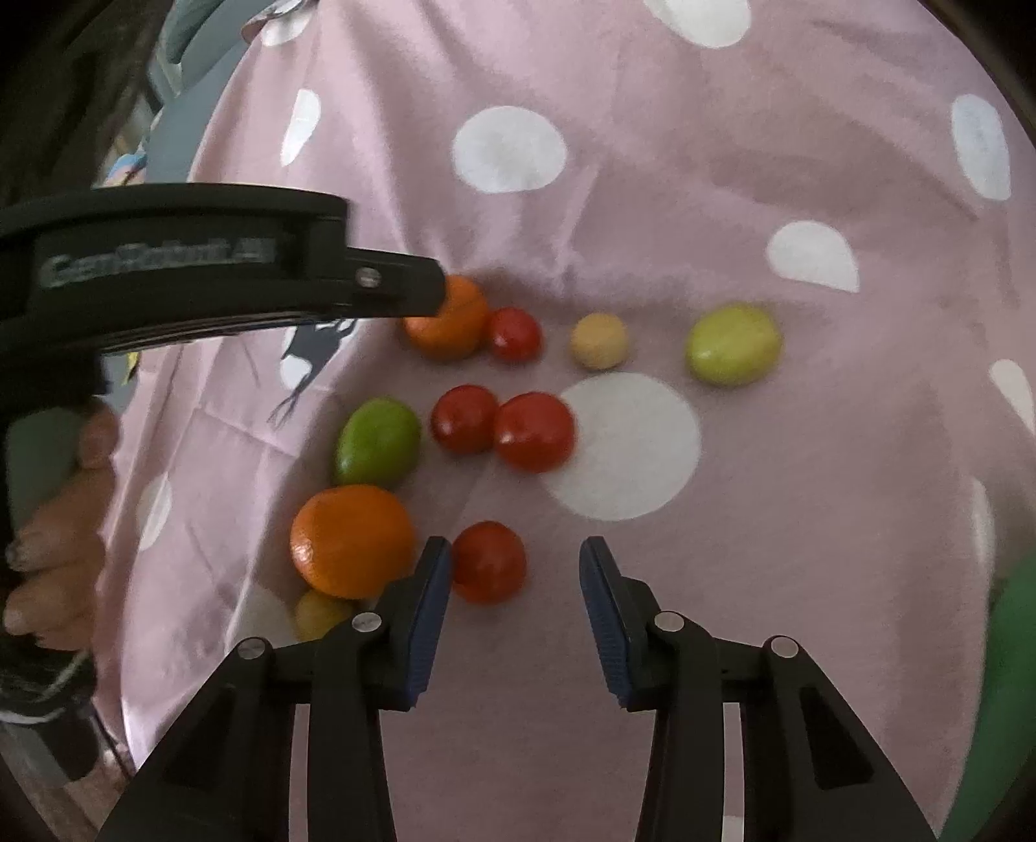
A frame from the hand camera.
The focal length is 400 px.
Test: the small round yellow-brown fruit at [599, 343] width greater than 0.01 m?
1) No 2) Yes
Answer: 2
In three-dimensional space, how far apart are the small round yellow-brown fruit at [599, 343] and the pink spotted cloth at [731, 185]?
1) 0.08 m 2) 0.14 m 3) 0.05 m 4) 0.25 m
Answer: 2
